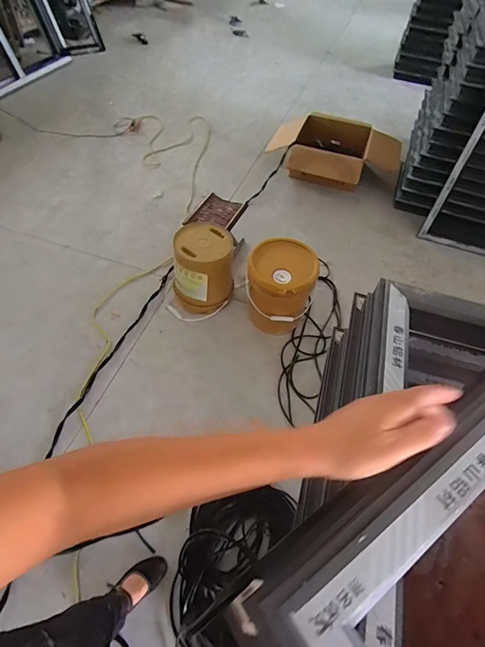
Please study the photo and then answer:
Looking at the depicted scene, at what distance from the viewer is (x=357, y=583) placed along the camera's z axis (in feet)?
0.883

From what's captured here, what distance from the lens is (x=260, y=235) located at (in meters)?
2.280

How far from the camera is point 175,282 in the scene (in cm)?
186.3

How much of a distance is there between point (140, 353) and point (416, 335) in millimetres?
1294

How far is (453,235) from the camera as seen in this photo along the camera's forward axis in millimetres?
2239

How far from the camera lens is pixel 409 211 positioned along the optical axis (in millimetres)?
2359

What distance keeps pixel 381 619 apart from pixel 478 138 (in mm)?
2227

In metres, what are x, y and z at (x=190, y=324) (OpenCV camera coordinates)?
(-0.253, 0.004, 1.778)

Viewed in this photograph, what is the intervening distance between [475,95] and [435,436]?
7.484 ft

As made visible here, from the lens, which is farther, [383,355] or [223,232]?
[223,232]

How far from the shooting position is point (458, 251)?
7.353ft

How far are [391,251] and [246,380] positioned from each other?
1186 mm

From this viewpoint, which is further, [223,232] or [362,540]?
[223,232]

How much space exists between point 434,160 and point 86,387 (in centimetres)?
226.9

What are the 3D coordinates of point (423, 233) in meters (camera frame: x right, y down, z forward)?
(1.130, -0.564, 2.287)

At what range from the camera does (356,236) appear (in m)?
2.253

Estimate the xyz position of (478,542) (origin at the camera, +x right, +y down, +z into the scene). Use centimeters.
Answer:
(41.1, 38.2, 63.7)

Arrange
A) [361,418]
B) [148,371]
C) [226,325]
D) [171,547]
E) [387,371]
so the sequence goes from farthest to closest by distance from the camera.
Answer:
[226,325]
[148,371]
[171,547]
[387,371]
[361,418]

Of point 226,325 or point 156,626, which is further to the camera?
point 226,325

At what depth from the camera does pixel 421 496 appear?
1.015 feet

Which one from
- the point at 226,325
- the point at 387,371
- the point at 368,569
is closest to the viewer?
the point at 368,569

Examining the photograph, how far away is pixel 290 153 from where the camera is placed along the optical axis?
7.813 feet

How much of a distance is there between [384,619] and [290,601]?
0.411 feet
